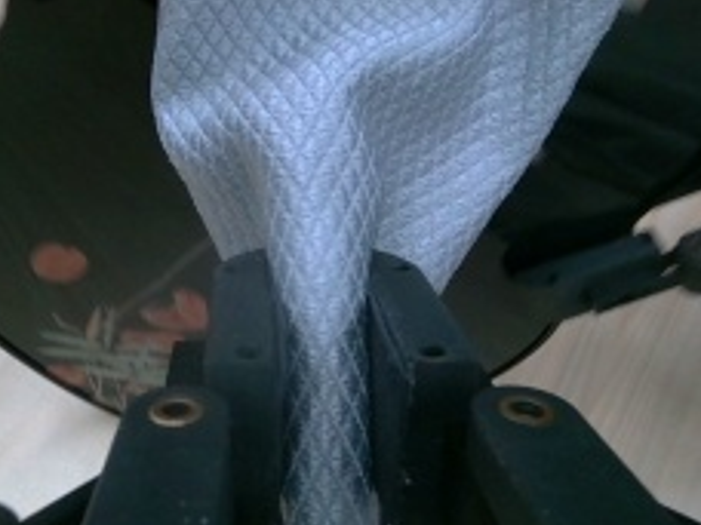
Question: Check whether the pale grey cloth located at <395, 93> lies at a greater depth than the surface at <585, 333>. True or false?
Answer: false

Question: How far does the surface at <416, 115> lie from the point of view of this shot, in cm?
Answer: 10 cm

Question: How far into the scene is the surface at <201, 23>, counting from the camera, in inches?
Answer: 3 in

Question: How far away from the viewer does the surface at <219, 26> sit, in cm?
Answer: 8 cm

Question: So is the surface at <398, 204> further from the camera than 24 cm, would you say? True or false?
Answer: false

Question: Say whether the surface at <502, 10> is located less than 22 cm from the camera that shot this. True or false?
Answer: true

